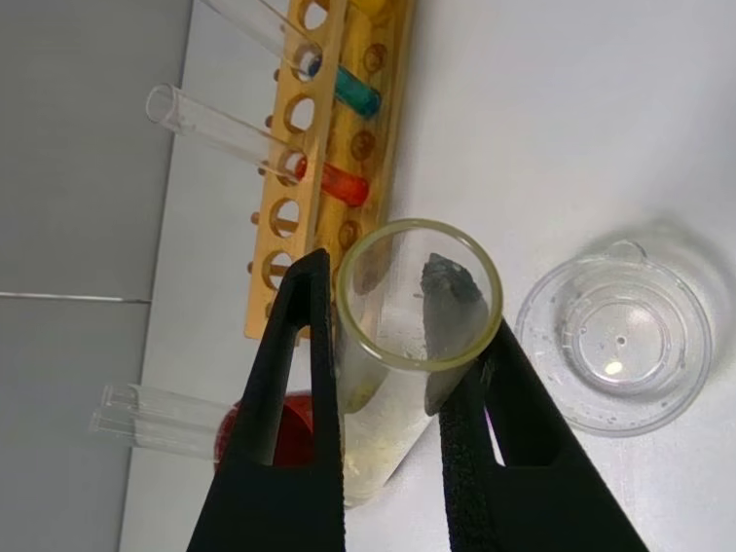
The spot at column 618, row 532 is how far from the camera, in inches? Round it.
3
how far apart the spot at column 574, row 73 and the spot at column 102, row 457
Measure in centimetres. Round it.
46
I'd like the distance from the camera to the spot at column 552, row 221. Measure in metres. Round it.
0.36
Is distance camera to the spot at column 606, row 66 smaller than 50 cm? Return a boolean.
True
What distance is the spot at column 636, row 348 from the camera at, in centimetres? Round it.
34
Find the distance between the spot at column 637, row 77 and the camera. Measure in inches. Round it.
14
